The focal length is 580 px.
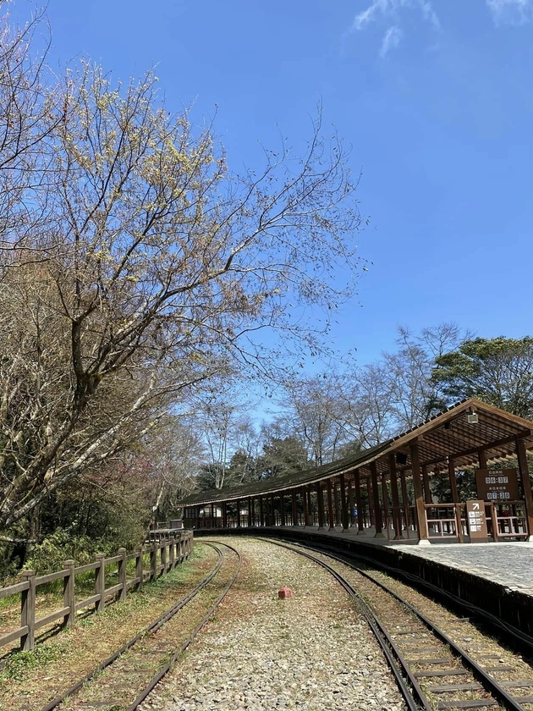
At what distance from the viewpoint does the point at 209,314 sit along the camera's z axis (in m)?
9.85

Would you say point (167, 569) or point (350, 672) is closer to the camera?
point (350, 672)

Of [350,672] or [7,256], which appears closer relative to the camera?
[350,672]

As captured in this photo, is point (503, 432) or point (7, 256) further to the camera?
point (503, 432)

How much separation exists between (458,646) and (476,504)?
10.0 metres

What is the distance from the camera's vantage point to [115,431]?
11285mm

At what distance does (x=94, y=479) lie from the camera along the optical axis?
1508 centimetres

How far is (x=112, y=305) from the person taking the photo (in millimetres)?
8995

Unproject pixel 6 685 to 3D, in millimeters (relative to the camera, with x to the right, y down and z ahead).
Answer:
(-2770, 3510, 5941)

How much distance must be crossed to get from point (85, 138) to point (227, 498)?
38.1m

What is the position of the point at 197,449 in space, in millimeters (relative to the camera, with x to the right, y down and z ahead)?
(-4974, 6802, 41248)

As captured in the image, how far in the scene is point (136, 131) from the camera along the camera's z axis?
8539mm

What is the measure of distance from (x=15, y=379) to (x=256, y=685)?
8849mm

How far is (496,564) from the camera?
11104mm

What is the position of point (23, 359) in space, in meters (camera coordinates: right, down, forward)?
(-4.83, 0.08, 11.32)

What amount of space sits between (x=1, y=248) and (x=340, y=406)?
41163 millimetres

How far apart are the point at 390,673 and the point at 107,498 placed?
1203cm

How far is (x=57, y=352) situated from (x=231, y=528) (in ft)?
125

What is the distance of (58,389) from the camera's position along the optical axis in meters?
12.6

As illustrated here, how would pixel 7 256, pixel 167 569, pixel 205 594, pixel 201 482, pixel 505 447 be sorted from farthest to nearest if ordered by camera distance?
pixel 201 482 → pixel 505 447 → pixel 167 569 → pixel 205 594 → pixel 7 256

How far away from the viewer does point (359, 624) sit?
28.4 ft

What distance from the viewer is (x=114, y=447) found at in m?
12.2

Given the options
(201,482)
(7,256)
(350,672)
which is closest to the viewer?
(350,672)
